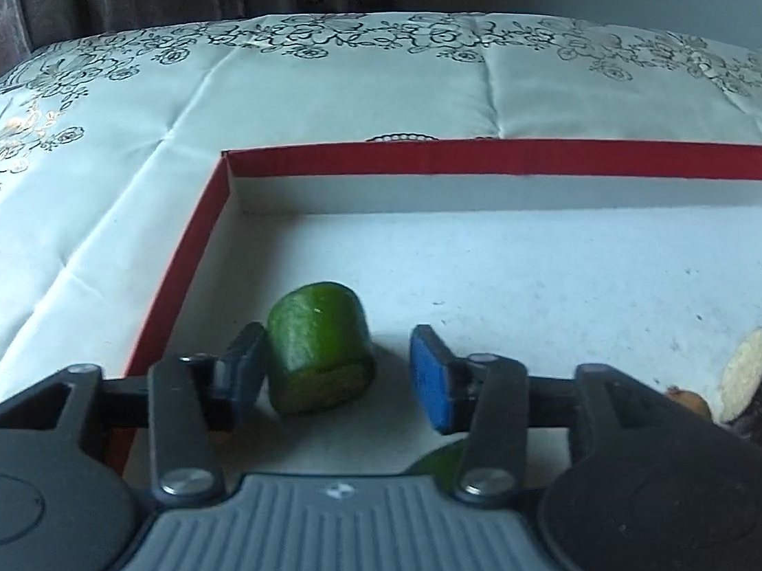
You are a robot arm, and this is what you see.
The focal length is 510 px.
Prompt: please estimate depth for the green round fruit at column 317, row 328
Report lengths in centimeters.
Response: Measured from the camera, the green round fruit at column 317, row 328 is 14.1 centimeters away.

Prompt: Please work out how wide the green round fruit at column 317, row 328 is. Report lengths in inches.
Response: To fit around the green round fruit at column 317, row 328, the fingers should spread 1.1 inches.

